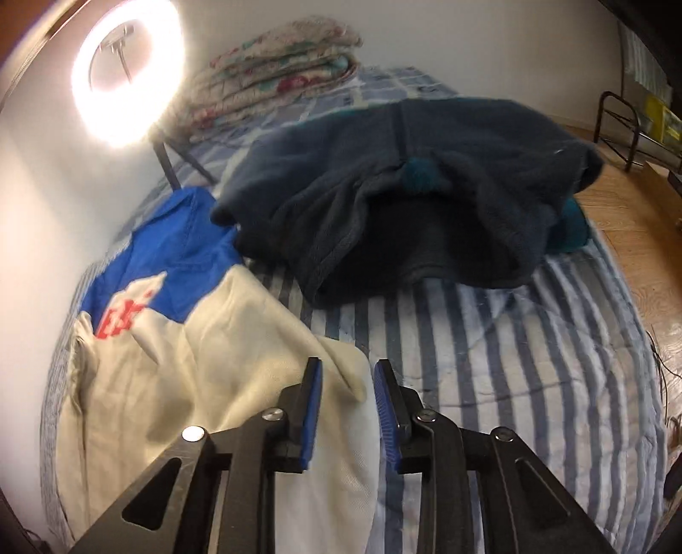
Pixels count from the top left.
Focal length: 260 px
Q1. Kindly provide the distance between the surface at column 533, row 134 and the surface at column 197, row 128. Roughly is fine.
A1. 1.13 m.

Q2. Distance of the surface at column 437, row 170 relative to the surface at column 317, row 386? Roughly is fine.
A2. 0.16 m.

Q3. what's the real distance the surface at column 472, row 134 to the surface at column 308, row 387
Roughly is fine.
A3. 0.22 m.

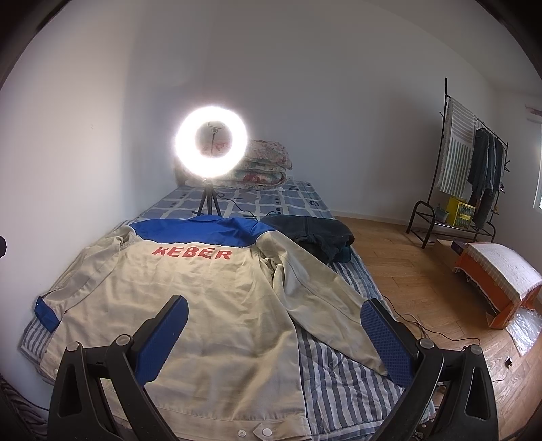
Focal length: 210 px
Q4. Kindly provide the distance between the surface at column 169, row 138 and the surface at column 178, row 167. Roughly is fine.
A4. 0.26 m.

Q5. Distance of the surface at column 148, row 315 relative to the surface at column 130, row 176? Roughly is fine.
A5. 0.69 m.

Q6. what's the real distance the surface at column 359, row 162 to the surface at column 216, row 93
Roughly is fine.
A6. 1.61 m.

